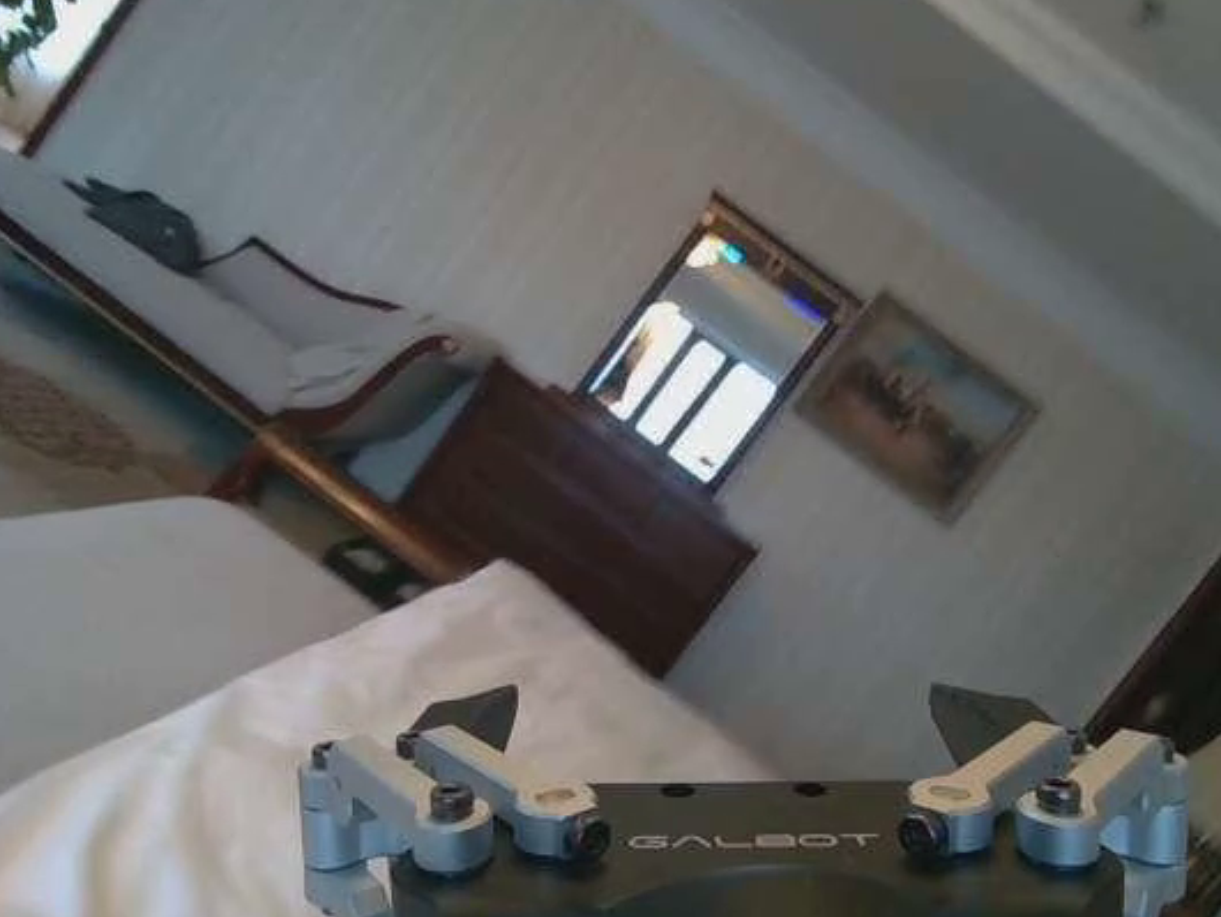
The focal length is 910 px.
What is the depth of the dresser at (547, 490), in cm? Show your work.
Real span ≈ 113.3 cm
Edges: (450, 426), (718, 602)
Span in the image = √((718 − 450)² + (602 − 426)²) = 321 px
Distance = focal length × real span ÷ span in the image = 910 × 113.3 ÷ 321 = 321.2 cm
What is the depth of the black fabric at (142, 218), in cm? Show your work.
Real span ≈ 49.5 cm
Edges: (85, 181), (201, 257)
Span in the image = √((201 − 85)² + (257 − 181)²) = 139 px
Distance = focal length × real span ÷ span in the image = 910 × 49.5 ÷ 139 = 324.1 cm
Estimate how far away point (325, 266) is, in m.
3.634
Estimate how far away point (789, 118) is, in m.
3.590
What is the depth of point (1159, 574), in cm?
366.7
